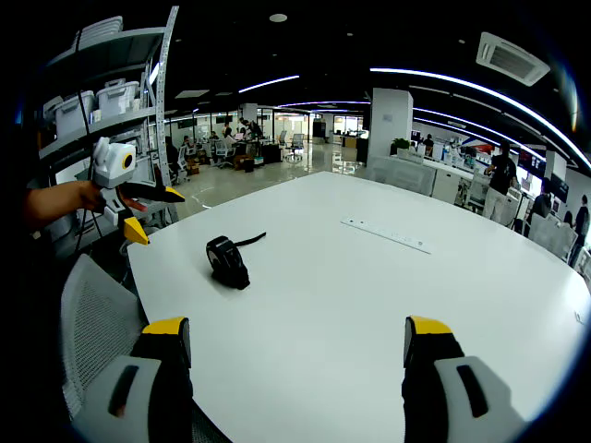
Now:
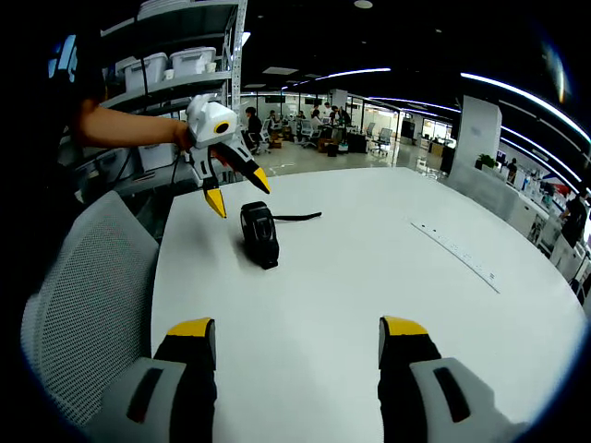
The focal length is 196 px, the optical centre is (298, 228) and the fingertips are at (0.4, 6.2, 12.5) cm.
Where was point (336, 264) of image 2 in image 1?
[294, 270]
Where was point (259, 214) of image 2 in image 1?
[226, 247]
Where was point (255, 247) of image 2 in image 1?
[225, 274]
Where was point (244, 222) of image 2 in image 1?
[213, 256]
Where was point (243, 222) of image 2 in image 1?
[211, 256]
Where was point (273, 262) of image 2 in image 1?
[246, 282]
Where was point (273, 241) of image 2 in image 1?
[242, 266]
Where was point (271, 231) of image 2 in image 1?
[238, 258]
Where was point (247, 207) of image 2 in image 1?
[213, 243]
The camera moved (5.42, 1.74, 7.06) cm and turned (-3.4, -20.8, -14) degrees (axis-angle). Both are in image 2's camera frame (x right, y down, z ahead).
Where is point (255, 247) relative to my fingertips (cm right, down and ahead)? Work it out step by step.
Match in image 1: (225, 274)
Lens distortion: too large to triangulate
Estimated depth ≈ 30.0 cm
Right of the camera ≈ -6.8 cm
Down from the camera ≈ 3.1 cm
From the fingertips = (right, down, depth) - fingertips = (-6.8, 3.1, 30.0) - (0.4, 6.2, 12.5) = (-7.2, -3.1, 17.5) cm
If I closed now, would that point be between the fingertips? no
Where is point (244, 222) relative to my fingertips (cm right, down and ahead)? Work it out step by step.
Match in image 1: (213, 256)
Lens distortion: too large to triangulate
Estimated depth ≈ 31.7 cm
Right of the camera ≈ -9.1 cm
Down from the camera ≈ -0.9 cm
From the fingertips = (right, down, depth) - fingertips = (-9.1, -0.9, 31.7) - (0.4, 6.2, 12.5) = (-9.5, -7.1, 19.2) cm
If I closed now, would that point be between the fingertips? no
